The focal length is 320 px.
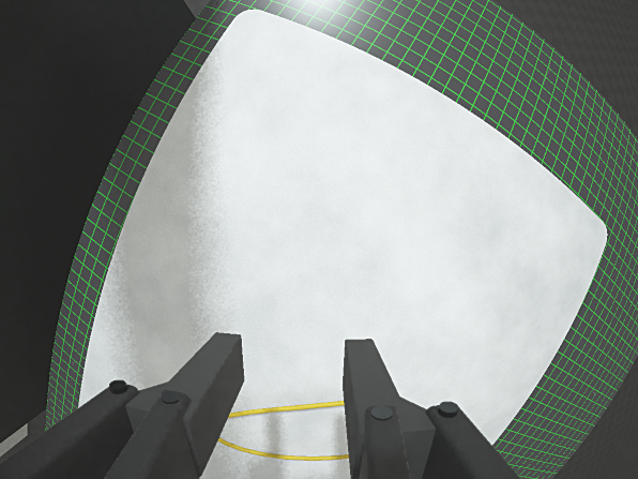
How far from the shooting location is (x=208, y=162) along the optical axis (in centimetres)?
18.2

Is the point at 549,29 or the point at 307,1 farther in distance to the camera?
the point at 549,29

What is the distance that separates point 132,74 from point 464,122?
555mm

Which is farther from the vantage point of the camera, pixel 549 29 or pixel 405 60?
pixel 549 29

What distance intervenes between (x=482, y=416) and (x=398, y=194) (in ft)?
0.597

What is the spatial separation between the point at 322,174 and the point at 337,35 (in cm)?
9.4

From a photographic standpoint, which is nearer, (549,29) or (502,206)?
(502,206)

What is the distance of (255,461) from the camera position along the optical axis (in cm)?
19.9

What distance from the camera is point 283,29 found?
0.174 meters

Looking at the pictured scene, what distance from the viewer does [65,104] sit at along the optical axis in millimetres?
341

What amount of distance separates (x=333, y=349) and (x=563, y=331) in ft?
0.603

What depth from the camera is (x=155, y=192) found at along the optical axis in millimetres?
183

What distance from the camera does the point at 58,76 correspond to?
29.7 cm

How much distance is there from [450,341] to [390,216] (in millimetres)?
93

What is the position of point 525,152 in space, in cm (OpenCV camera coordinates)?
(14.1, -5.9, 17.9)

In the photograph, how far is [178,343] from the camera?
19.2 cm

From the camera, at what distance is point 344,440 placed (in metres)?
0.197

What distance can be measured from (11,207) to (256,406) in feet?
1.576

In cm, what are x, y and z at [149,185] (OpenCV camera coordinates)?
(-11.1, -3.5, 18.3)

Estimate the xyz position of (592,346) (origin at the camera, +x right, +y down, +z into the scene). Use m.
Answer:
(0.238, 0.094, 0.191)

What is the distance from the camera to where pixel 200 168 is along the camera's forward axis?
0.182m
